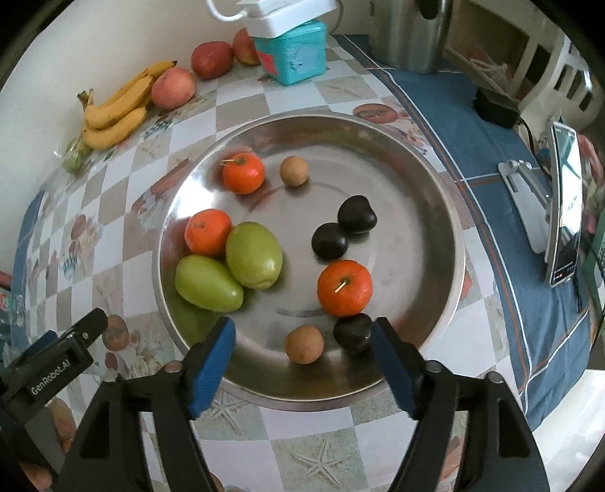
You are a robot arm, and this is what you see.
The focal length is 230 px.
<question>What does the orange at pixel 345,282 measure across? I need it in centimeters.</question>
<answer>3.5 centimeters</answer>
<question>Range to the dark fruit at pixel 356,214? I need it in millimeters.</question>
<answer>156 millimeters</answer>
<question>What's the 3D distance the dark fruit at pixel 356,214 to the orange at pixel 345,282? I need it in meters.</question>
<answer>0.051 meters</answer>
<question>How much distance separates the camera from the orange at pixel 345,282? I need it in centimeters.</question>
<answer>13.6 centimeters</answer>
